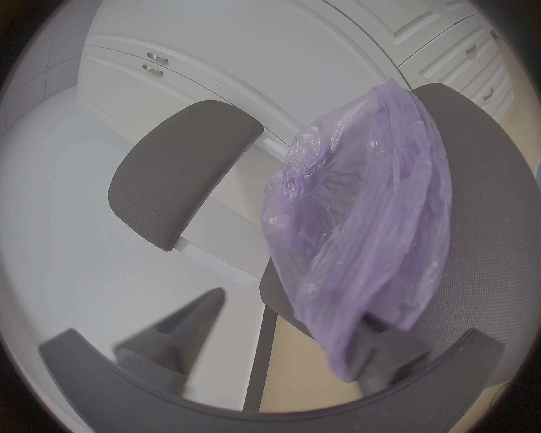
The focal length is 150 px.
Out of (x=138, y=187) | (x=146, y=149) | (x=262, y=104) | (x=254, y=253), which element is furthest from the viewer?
(x=254, y=253)

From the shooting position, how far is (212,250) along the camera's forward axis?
2.407 feet

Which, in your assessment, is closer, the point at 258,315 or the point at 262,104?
the point at 262,104

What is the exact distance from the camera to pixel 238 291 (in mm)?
702

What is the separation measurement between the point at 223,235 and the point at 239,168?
17.67 inches

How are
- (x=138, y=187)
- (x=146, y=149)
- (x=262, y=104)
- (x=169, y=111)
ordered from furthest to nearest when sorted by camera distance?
(x=169, y=111)
(x=262, y=104)
(x=146, y=149)
(x=138, y=187)

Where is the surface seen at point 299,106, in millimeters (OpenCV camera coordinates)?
(81, -305, 341)

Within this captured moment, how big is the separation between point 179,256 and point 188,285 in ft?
0.46

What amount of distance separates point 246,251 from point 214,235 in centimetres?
20.9

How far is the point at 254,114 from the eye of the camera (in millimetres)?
372

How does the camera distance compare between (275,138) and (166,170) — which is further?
(275,138)

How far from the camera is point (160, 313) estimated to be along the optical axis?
1.337 ft

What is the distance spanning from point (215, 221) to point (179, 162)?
620 mm

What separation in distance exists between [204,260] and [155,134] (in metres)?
0.29

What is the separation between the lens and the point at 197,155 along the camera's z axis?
259 millimetres

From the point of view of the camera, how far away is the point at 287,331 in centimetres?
61.8

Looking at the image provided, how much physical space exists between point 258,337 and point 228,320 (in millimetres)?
188

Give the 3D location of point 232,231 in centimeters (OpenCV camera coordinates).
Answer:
(-23.0, 8.4, 87.2)

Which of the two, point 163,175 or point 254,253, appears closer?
point 163,175

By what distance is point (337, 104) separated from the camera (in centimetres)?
31.3

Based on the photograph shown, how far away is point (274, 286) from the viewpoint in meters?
0.22

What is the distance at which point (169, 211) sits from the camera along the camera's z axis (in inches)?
8.59

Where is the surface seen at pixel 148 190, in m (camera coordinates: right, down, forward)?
(-0.215, -0.047, 0.209)
